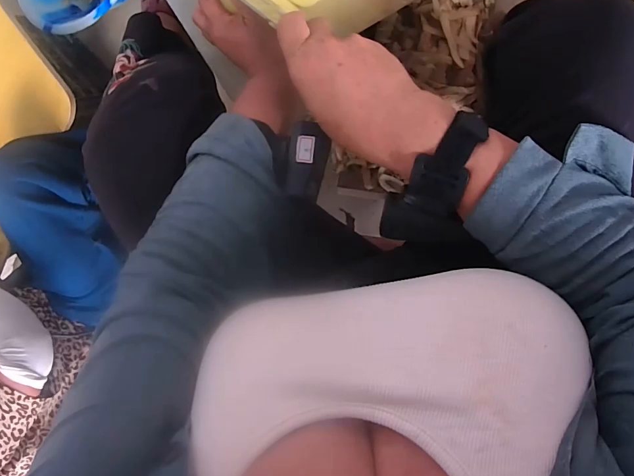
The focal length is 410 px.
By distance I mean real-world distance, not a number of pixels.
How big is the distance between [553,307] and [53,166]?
23.87 inches

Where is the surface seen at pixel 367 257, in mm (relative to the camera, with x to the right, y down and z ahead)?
(52, 20, 410)

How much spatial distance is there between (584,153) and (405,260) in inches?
8.75

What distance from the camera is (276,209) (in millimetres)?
319

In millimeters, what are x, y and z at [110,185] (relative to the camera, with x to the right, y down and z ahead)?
(-179, -43, 318)

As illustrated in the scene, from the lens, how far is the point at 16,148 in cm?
44.1

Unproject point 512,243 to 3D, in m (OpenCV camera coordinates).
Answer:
(0.124, 0.006, 0.236)

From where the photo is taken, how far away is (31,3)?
0.58 meters

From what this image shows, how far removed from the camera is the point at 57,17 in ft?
1.97

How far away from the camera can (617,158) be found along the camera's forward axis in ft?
0.68

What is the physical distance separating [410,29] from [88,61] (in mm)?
696

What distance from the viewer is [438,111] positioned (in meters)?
0.24

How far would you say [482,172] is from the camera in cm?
22.7

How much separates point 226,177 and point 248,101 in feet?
0.28

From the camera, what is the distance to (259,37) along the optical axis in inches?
13.20

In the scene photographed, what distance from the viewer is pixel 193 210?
291 millimetres
